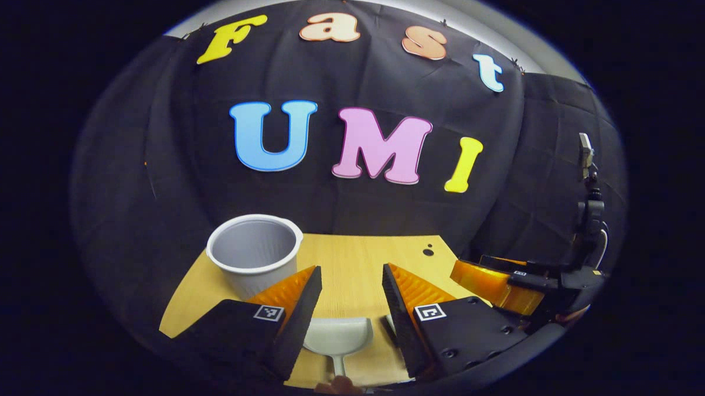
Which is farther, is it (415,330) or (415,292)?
(415,292)

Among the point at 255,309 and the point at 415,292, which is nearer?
the point at 255,309

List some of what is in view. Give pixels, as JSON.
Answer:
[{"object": "dustpan", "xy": [337, 336]}, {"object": "garbage bin", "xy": [255, 253]}]

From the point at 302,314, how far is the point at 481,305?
9.5 cm

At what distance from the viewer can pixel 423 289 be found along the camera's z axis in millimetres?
94

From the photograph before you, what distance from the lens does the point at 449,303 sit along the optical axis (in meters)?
0.07

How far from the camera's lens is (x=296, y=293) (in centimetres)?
9.2

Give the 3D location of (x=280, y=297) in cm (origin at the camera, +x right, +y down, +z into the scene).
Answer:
(-4.1, 6.4, 8.7)

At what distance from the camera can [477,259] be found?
2.337ft

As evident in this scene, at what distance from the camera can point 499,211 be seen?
0.60 meters

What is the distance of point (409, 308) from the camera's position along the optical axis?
0.249ft

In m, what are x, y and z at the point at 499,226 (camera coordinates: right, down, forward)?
(0.634, 0.138, 0.615)

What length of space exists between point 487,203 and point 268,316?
32.87 inches

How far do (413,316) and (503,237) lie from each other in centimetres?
85.0

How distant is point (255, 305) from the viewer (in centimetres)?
6.8

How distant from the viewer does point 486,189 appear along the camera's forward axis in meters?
0.60
